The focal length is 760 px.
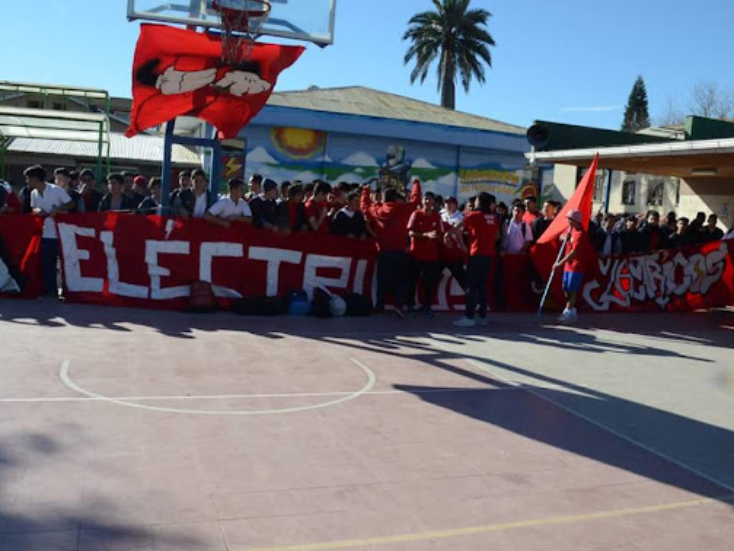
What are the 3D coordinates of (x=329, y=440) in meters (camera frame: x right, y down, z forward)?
(-0.29, 1.30, 6.00)

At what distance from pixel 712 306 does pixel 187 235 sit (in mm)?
10913

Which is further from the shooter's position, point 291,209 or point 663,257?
point 663,257

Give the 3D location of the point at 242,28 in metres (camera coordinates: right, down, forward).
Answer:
(-1.86, -3.68, 11.33)

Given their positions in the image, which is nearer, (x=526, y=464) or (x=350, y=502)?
(x=350, y=502)

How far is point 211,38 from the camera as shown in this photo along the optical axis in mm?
11181

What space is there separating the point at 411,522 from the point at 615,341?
24.7ft

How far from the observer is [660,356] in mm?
10354

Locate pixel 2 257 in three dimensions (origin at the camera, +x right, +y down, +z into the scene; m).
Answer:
(-5.38, -0.27, 11.32)

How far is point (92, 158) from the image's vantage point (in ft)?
100

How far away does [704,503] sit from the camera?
5.19 metres

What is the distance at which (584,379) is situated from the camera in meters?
8.65

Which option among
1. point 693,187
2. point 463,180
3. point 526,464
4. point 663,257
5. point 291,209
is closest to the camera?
point 526,464

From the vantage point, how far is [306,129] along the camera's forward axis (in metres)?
30.1

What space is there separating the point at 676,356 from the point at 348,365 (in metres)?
4.86

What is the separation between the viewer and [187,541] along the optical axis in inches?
164

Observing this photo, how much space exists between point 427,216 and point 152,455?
724 cm

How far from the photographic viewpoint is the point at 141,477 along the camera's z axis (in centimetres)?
500

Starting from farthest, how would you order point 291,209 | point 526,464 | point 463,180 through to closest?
point 463,180 → point 291,209 → point 526,464

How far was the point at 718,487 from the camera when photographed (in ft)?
18.1

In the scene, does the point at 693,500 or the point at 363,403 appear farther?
the point at 363,403

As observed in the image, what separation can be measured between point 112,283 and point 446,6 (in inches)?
1667

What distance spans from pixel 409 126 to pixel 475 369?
2398cm
